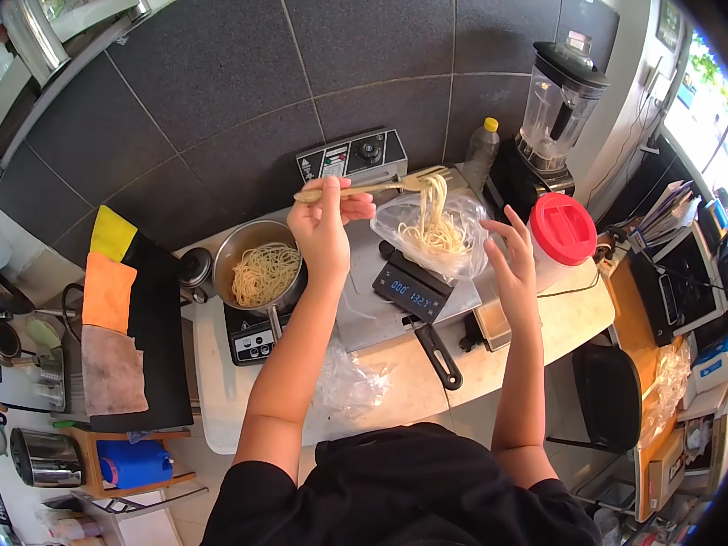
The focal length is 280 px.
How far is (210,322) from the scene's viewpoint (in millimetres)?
672

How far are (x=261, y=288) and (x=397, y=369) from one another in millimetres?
363

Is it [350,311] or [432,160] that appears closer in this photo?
[350,311]

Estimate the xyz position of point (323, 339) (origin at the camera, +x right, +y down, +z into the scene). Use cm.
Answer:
(-4.5, 7.4, 30.8)

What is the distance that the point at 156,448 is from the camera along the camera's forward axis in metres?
0.844

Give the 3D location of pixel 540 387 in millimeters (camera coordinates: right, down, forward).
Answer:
(224, 139, 277)

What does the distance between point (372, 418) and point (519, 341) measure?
40.2 cm

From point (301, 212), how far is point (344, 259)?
0.064 meters

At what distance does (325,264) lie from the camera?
0.889 ft

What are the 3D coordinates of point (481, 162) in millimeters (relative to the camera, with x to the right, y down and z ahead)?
(312, -286, 648)

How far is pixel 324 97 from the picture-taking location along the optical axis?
1.534ft

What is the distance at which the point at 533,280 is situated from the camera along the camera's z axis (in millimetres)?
272

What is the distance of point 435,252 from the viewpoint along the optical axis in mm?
470

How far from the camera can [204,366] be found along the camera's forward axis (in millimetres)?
617

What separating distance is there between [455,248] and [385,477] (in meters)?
0.386

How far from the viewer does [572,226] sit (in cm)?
46.7

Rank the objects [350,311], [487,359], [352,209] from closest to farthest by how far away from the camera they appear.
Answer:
[352,209], [350,311], [487,359]

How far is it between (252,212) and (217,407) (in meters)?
0.527

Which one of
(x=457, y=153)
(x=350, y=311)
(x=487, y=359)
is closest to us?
(x=350, y=311)

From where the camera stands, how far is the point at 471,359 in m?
0.597

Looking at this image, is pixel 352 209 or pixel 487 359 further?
pixel 487 359

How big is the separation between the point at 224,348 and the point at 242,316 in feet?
0.405
